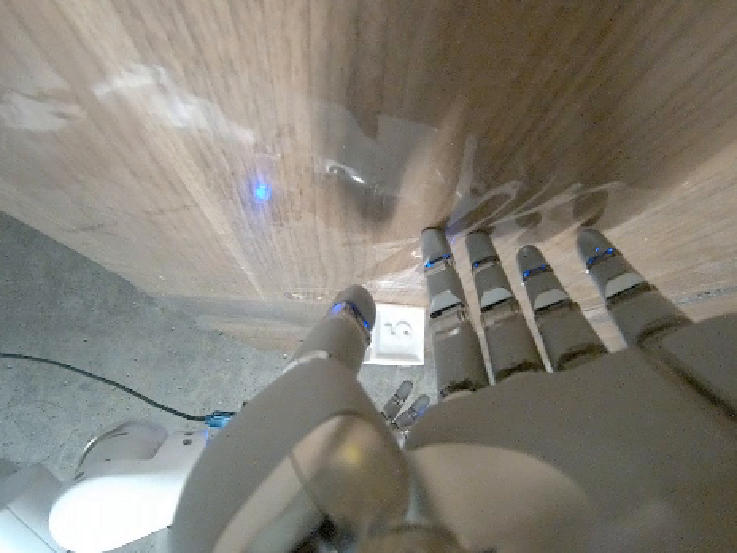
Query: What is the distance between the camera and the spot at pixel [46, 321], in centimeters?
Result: 96.9
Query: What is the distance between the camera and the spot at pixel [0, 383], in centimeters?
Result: 91.6
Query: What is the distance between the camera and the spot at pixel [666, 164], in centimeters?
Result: 11.7
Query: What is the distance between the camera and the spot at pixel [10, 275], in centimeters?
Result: 99.8
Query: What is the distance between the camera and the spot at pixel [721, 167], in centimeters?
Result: 11.5
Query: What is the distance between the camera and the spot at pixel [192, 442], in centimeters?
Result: 34.1
